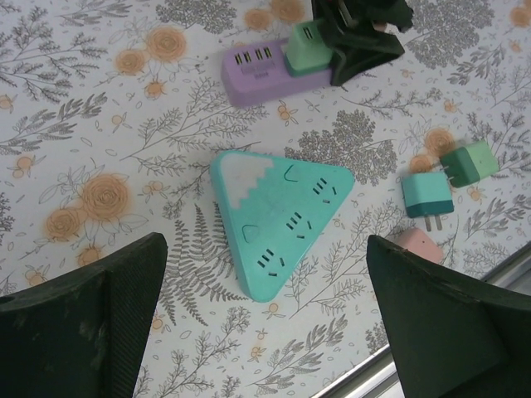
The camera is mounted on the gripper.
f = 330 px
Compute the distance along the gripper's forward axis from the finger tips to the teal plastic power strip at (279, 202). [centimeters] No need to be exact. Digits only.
10

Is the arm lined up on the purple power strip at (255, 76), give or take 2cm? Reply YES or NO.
NO

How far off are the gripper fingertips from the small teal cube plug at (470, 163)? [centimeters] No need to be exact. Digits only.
30

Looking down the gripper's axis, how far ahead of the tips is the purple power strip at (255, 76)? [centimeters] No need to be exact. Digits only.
21

